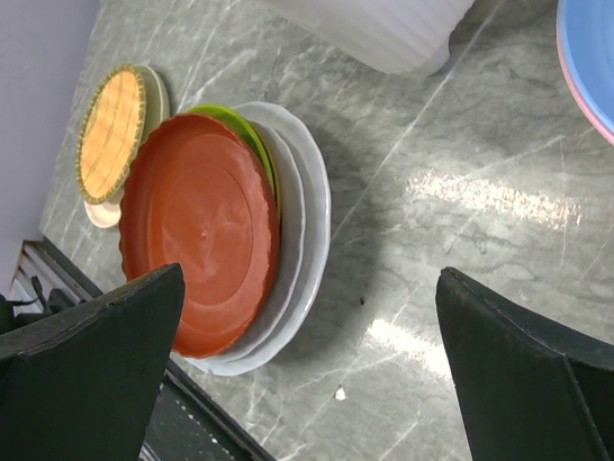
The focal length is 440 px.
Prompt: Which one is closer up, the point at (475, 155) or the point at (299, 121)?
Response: The point at (475, 155).

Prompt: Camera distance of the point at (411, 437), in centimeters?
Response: Around 26.2 cm.

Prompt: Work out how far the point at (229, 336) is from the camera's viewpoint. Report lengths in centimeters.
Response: Around 30.1 cm.

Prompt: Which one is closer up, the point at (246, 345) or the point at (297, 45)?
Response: The point at (246, 345).

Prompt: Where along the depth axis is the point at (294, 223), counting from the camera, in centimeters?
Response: Around 28.7 cm.

